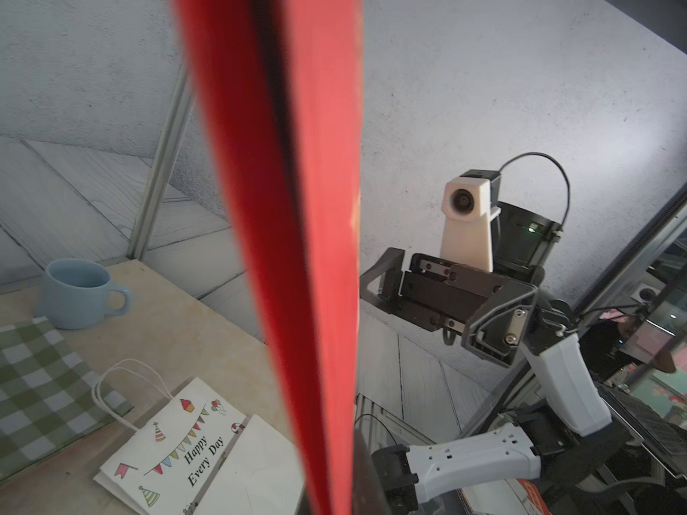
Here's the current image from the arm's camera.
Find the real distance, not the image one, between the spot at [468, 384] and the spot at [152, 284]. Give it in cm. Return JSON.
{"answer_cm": 82.7}
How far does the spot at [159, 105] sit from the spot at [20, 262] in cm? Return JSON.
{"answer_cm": 38.8}
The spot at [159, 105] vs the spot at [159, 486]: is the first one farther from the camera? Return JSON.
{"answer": true}
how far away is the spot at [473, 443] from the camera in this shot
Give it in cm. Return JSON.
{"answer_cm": 46.2}
